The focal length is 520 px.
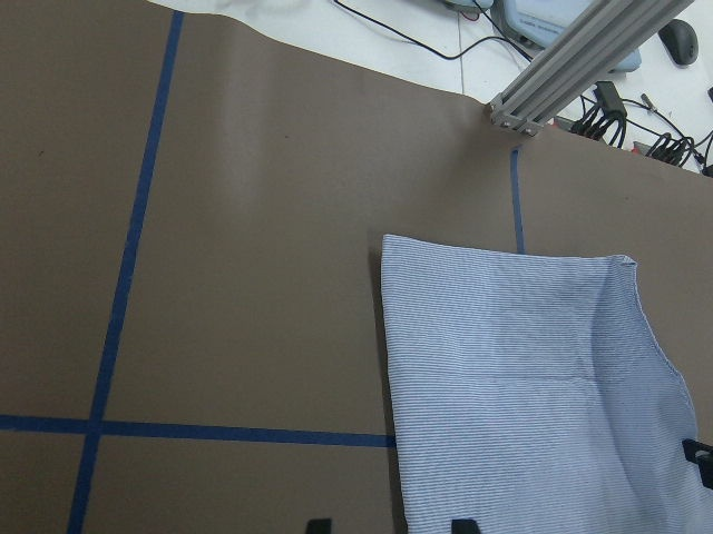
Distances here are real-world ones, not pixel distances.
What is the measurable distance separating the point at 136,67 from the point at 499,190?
40.3cm

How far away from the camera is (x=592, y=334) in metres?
0.576

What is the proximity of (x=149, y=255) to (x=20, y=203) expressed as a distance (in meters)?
0.104

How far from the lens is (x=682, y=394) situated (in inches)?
23.40

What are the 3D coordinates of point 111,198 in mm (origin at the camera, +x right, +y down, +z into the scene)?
(-205, -60, 433)

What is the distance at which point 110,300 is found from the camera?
15.98 inches

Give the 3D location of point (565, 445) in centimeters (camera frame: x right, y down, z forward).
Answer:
(20.8, 17.6, 51.7)

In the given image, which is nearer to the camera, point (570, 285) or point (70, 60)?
point (70, 60)

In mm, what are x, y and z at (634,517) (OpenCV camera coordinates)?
(279, 250, 518)

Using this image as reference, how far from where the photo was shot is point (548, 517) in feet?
1.584

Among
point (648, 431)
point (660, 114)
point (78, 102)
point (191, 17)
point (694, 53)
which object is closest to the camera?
point (78, 102)

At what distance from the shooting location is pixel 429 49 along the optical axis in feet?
2.599

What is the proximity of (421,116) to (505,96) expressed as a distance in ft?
0.342

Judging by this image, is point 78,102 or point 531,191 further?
point 531,191

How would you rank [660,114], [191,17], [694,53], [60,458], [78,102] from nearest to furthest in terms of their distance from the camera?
1. [60,458]
2. [78,102]
3. [191,17]
4. [660,114]
5. [694,53]

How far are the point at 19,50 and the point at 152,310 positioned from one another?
258mm

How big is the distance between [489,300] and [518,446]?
145 mm

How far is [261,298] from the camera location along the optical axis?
1.484 feet

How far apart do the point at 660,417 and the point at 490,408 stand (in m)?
0.220

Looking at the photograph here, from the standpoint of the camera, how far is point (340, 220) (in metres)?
0.509

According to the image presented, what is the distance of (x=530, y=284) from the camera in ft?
1.860

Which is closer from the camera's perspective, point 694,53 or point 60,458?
point 60,458

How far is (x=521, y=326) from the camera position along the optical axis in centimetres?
54.5
